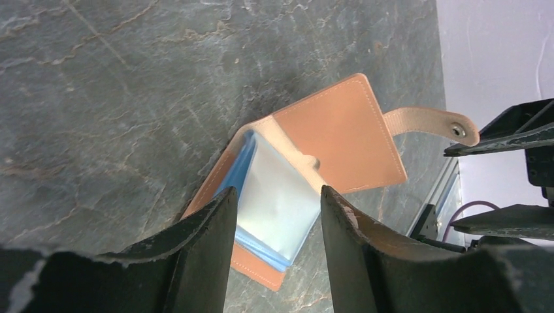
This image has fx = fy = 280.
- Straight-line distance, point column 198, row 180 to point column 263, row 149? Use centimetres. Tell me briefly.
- The Euclidean distance from point column 198, row 180 to point column 263, row 149 measures 4.5 centimetres.
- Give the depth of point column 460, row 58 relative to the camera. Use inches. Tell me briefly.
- In this image, the depth of point column 460, row 58 is roughly 20.9 inches.
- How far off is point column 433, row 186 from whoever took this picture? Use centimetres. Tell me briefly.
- In this image, the depth of point column 433, row 186 is roughly 50.1 centimetres.
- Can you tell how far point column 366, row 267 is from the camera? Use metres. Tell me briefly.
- The distance between the lens and point column 366, row 267 is 0.068 metres.
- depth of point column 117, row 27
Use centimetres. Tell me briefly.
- Point column 117, row 27 is at a depth of 13.3 centimetres.
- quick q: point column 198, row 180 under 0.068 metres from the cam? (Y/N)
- N
